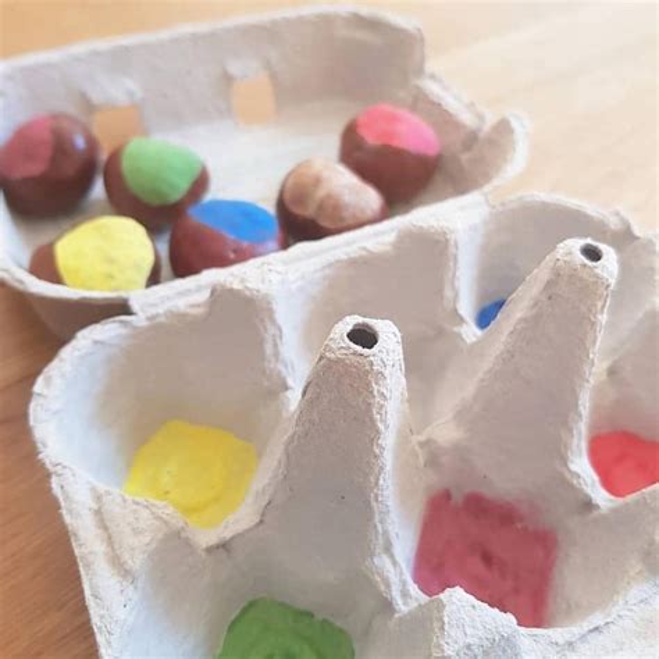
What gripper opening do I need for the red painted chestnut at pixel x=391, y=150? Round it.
Approximately 1 inch.
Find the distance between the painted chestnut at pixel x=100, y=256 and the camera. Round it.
Approximately 15 inches.
